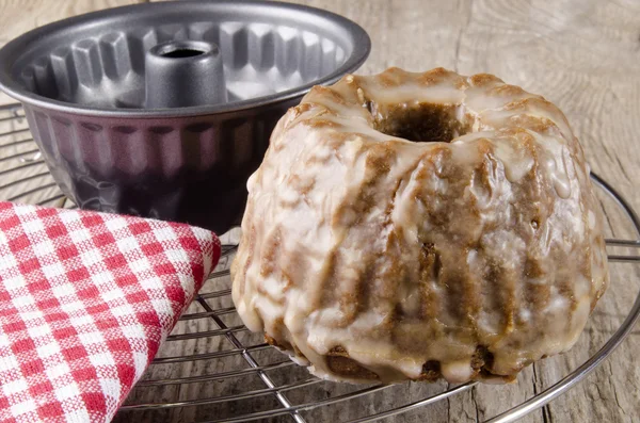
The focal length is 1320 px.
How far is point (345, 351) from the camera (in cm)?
59.2
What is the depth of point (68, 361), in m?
0.592
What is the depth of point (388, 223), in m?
0.579
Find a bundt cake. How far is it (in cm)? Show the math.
Pixel: (420, 231)
Edge pixels: (241, 241), (600, 218)
Size in pixels = sqrt((600 - 241)**2 + (241 - 218)**2) = 360 px
Actual size ~ 16.0 cm
Depth = focal length * actual size / size in pixels = 1320 * 16.0 / 360 = 58.7 cm
